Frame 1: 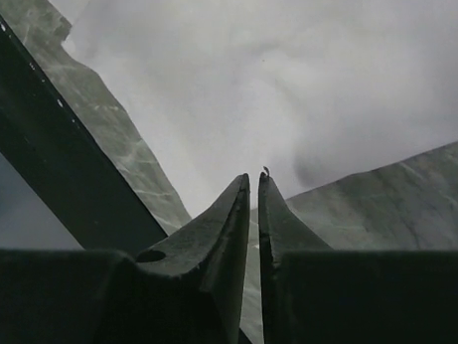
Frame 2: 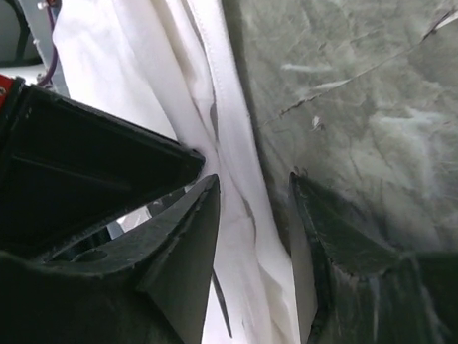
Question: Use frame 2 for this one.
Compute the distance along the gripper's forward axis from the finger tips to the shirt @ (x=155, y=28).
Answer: 0.065 meters

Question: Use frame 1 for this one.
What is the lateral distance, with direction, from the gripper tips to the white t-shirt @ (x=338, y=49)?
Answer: right: 0.030 meters

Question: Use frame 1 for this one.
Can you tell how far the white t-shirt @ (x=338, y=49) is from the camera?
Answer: 0.139 meters

